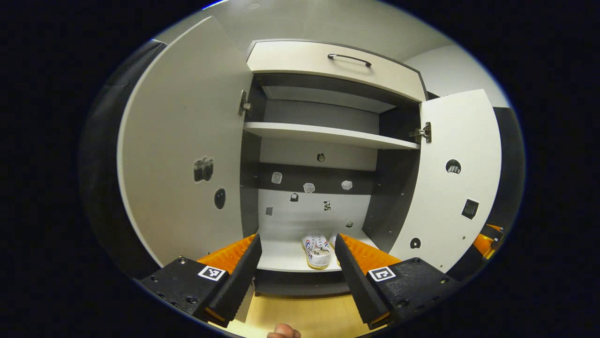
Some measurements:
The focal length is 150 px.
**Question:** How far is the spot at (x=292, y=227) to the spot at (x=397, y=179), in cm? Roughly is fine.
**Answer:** roughly 46 cm

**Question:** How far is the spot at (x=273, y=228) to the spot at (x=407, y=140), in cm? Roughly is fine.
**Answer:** roughly 61 cm

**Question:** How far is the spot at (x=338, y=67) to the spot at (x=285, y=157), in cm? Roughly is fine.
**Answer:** roughly 39 cm

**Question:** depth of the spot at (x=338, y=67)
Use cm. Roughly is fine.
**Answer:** roughly 24 cm

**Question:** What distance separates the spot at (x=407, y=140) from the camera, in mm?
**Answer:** roughly 348 mm

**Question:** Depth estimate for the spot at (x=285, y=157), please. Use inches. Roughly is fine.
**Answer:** roughly 22 in

